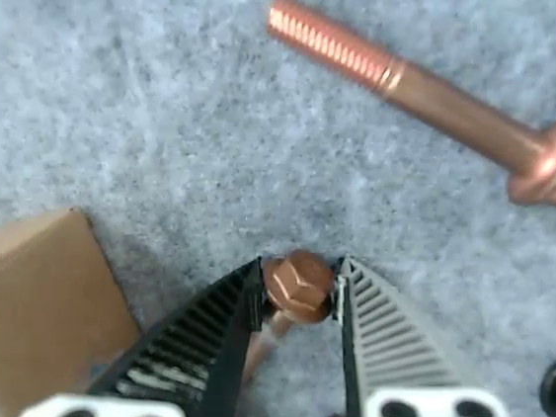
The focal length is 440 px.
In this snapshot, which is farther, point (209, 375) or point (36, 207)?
point (36, 207)

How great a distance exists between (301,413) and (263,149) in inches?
3.40

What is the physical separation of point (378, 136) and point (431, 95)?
0.053 ft

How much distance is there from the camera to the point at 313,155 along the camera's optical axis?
0.10m

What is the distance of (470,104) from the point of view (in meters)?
0.09

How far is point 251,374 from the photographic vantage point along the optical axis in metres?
0.14

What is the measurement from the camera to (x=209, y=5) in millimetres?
93

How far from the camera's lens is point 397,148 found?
0.337 ft

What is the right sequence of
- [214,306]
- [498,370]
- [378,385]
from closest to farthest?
[378,385] < [214,306] < [498,370]

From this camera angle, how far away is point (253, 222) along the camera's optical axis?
0.11 metres

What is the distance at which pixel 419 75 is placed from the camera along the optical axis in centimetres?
8.9

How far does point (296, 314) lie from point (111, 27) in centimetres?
7.8

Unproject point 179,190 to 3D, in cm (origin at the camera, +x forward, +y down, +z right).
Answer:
(11.2, -0.5, -2.5)

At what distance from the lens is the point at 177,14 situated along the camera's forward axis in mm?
95

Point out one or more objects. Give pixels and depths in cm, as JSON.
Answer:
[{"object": "copper bolt", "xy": [297, 288], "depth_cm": 10.7}]

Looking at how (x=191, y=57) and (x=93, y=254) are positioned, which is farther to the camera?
(x=93, y=254)

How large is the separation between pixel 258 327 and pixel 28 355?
0.177 feet

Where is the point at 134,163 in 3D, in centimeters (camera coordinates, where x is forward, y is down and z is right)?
(11.0, -1.1, -3.5)
